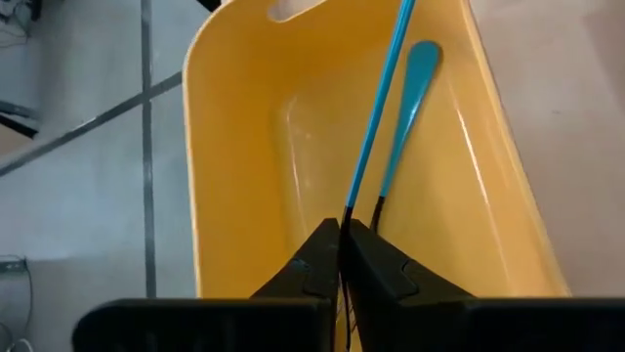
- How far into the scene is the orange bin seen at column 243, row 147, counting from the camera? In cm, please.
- ~18cm
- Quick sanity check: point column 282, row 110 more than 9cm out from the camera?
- yes
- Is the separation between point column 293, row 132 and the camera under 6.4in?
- no
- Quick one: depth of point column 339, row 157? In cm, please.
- ~19cm
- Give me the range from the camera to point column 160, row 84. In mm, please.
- ~1706mm
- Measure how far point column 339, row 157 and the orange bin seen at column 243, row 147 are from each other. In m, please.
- ~0.06m
